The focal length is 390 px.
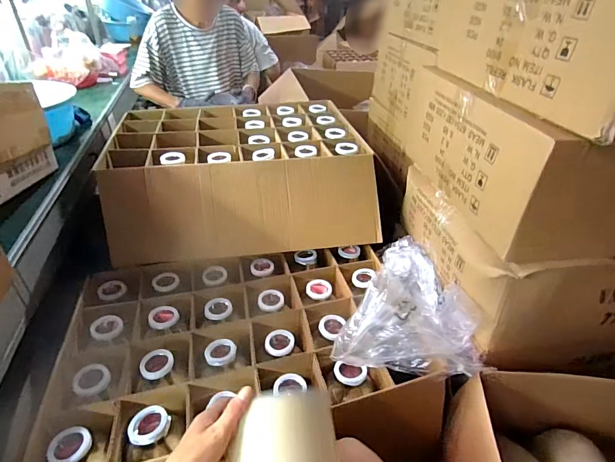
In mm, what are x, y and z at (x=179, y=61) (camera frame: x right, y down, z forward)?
(-465, -615, 1403)

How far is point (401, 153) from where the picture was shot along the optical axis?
1137 millimetres

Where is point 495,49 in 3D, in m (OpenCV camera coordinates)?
(0.322, -0.312, 0.662)

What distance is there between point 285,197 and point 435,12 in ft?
1.832

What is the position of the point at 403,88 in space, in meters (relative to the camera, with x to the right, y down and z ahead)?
(0.267, -0.395, 1.072)

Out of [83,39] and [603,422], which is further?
[83,39]

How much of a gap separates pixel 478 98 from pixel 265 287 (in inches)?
22.04

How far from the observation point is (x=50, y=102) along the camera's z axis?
39.04 inches

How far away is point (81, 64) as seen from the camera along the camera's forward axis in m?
1.547

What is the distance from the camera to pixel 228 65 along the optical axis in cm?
152.1

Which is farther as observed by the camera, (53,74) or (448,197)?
(53,74)

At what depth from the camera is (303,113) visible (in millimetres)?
1211

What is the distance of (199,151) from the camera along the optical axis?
0.968 meters

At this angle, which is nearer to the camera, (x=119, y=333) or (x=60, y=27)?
(x=119, y=333)

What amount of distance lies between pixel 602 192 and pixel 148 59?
1.377 meters

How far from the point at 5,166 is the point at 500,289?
92.3cm

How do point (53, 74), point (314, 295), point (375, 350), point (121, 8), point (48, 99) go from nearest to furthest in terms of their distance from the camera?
point (375, 350), point (314, 295), point (48, 99), point (53, 74), point (121, 8)

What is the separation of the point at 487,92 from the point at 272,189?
48.4 centimetres

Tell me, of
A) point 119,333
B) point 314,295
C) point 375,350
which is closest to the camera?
point 375,350

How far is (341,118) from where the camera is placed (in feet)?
3.972

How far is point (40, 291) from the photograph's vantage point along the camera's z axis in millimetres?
801

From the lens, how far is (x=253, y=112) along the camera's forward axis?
4.029ft

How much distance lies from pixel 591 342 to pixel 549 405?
1.122 feet
